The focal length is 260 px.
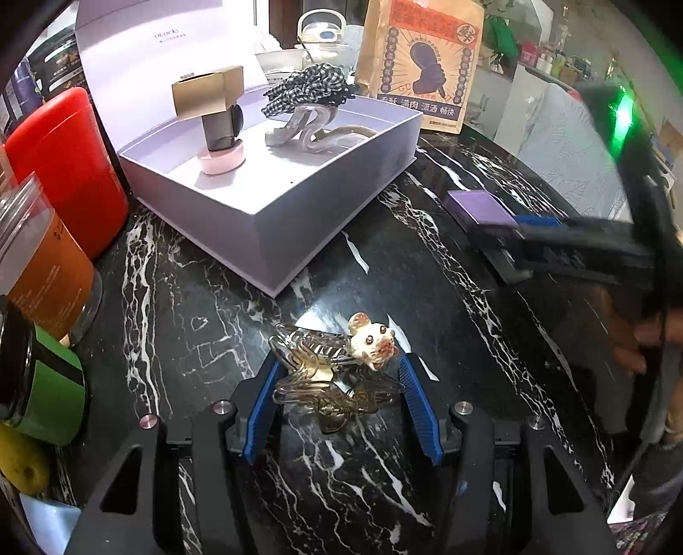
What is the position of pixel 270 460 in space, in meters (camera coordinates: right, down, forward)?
(-0.032, 0.078, 0.099)

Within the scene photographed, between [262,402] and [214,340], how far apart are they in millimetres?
67

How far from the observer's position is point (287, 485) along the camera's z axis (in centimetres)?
9.2

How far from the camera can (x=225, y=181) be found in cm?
21.3

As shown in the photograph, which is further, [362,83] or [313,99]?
[362,83]

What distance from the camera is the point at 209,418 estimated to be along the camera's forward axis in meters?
0.069

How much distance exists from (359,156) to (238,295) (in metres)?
0.115

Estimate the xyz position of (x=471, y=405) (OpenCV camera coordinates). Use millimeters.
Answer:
(45, 40, 75)

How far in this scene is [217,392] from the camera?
0.115 metres

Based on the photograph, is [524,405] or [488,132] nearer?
[524,405]

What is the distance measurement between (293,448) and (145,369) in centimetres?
9.6

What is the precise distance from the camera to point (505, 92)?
1.293 m

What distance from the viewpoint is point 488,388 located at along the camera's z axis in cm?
12.1

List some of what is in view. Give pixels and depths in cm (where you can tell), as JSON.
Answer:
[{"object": "orange jar", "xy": [39, 265]}, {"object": "open lilac gift box", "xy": [273, 201], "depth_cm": 10.9}, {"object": "green-banded jar", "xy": [47, 393]}, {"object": "red canister", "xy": [64, 162]}, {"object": "gold-capped bottle", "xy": [214, 115]}]

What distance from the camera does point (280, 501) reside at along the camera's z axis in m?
0.087

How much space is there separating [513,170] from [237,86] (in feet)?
1.184

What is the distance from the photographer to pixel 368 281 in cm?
15.9

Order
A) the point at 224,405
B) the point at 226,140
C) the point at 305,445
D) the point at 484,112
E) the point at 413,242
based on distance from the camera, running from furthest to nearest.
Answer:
the point at 484,112 → the point at 226,140 → the point at 413,242 → the point at 305,445 → the point at 224,405
